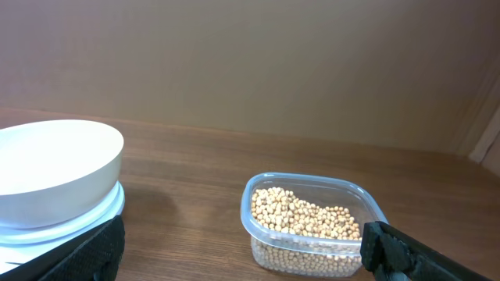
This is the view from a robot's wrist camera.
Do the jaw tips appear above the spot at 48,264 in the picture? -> yes
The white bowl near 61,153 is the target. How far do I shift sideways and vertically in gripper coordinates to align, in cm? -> 26.4 cm left, 9.3 cm down
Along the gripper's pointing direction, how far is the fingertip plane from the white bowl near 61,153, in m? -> 0.241 m
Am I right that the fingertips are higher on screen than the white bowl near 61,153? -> no
